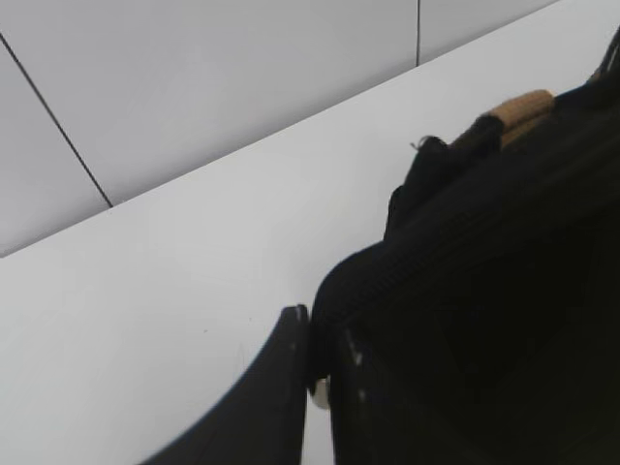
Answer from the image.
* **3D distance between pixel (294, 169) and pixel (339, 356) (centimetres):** 40.4
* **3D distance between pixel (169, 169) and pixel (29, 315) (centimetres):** 19.3
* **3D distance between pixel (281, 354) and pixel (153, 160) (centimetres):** 43.9
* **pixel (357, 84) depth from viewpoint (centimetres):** 57.4
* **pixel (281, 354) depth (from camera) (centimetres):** 9.3
